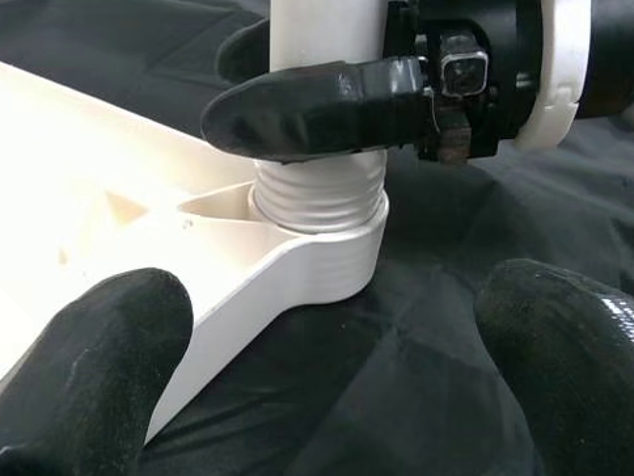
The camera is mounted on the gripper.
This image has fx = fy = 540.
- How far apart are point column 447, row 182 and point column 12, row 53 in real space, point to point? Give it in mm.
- 317 millimetres
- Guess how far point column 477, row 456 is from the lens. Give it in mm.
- 157 millimetres
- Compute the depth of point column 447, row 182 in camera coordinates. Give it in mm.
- 269 millimetres
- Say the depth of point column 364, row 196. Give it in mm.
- 180 millimetres
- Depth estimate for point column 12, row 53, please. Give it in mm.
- 370 millimetres
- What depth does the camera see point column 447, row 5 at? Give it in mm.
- 144 millimetres
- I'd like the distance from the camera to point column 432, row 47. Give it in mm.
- 149 millimetres
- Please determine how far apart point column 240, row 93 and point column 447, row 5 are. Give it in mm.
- 60 millimetres
